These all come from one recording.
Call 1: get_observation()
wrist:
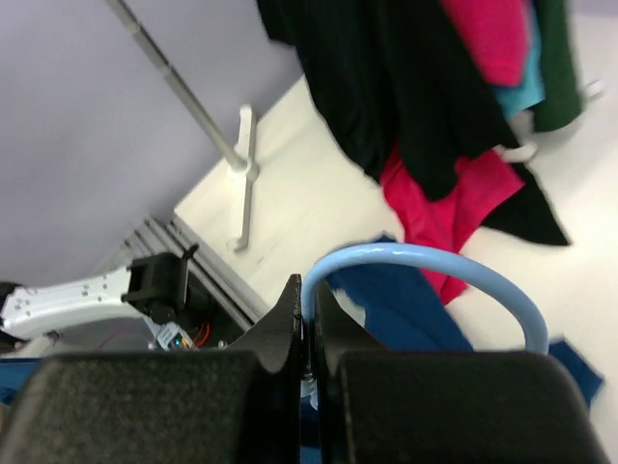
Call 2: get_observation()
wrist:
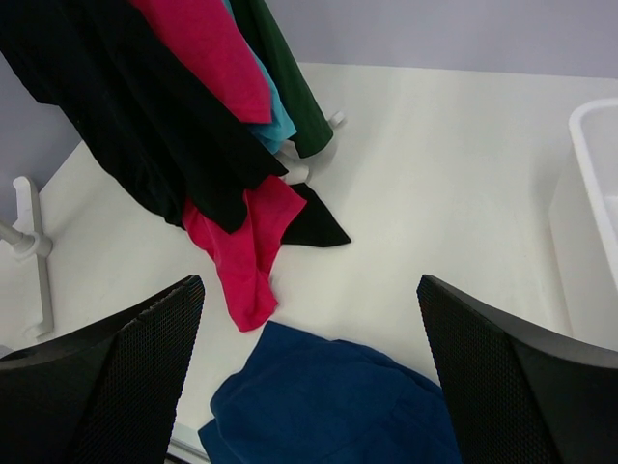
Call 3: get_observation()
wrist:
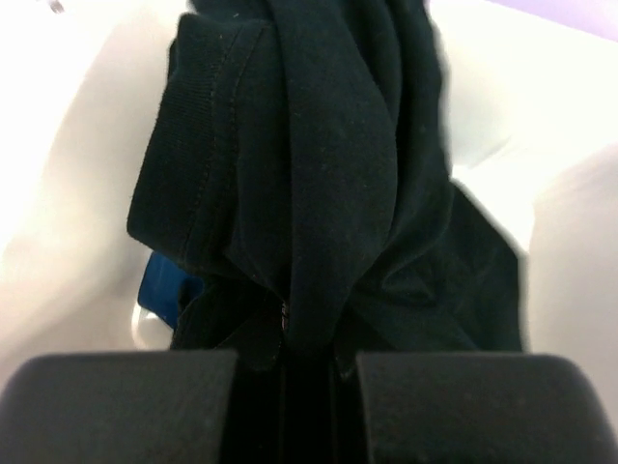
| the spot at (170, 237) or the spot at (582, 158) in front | spot at (170, 237) |
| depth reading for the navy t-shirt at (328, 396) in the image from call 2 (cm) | 40.5 |
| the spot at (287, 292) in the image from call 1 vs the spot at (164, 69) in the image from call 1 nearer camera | spot at (287, 292) in the image from call 1 |
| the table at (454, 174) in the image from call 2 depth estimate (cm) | 58.0 |
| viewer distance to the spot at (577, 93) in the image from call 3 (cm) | 20.3 |
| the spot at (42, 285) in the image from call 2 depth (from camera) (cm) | 60.3 |
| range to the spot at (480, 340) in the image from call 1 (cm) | 43.7 |
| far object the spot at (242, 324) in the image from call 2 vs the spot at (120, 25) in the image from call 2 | spot at (242, 324) in the image from call 2 |
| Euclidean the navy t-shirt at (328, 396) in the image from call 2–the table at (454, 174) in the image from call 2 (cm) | 37.7 |
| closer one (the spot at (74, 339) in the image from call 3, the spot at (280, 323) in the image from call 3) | spot at (280, 323) in the image from call 3 |
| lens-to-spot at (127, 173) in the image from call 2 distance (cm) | 60.6 |
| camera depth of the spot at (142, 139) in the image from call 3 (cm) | 24.6 |
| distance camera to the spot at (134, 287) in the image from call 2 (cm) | 58.3 |
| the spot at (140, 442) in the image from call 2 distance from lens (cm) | 9.6 |
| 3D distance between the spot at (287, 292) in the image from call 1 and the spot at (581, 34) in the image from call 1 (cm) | 73.8 |
